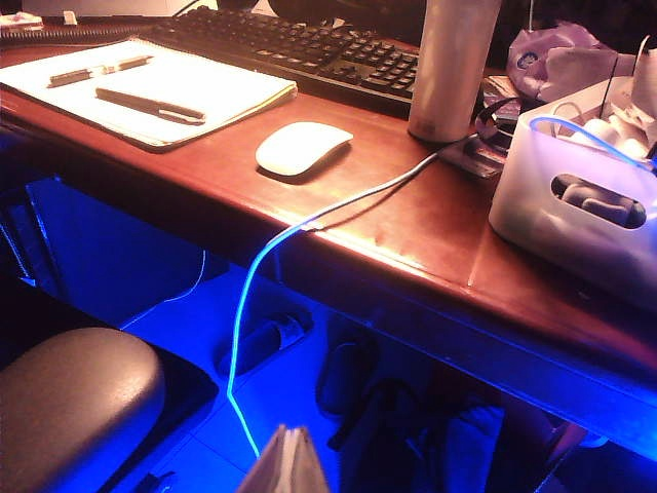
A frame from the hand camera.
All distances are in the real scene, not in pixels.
Measured point to point, the spot at pixel (381, 375) and the spot at pixel (489, 247) are 0.846 m apart.
Measured point to point, the spot at pixel (213, 104) and the spot at pixel (88, 217) are 0.702 m apart.
Measured point to point, the spot at pixel (221, 288) and the spot at pixel (166, 290) are 0.158 m apart.
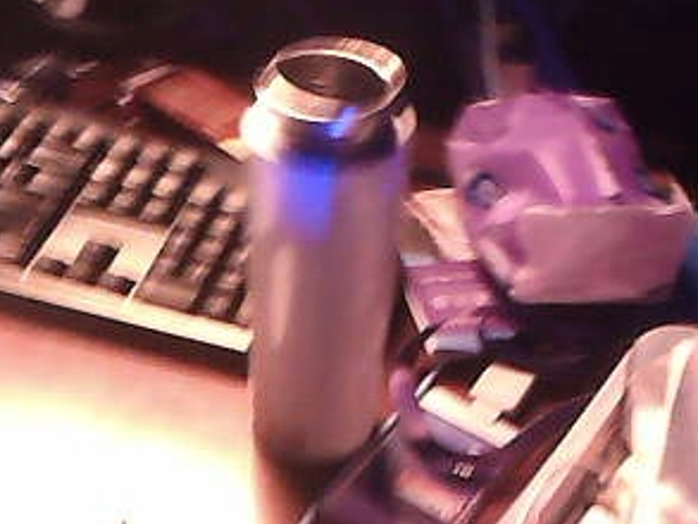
Measured point to point, the spot at pixel (341, 15) and the spot at pixel (351, 213) are 0.414 m apart.
Measured point to point, the spot at pixel (127, 10) and the spot at pixel (156, 248) are 0.249 m apart.
Measured point to point, the spot at pixel (634, 175) and the spot at pixel (689, 263) are 0.083 m apart.
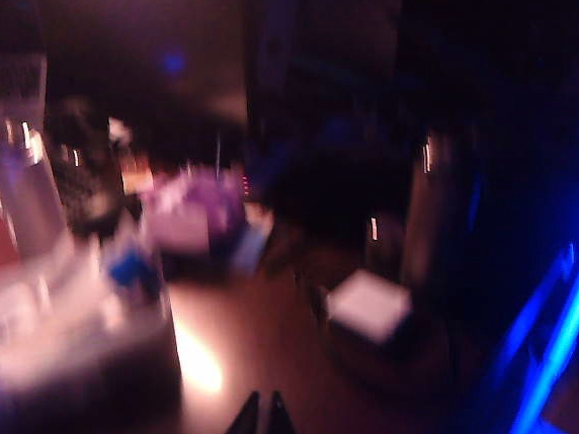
Measured point to point, the spot at pixel (263, 265) and the spot at pixel (470, 335) are 0.282 m apart.
Measured point to point, the spot at pixel (14, 282) and the spot at pixel (185, 264) are 0.208 m apart.
Measured point to point, the spot at pixel (519, 370) and the spot at pixel (231, 316) are 0.329 m apart.
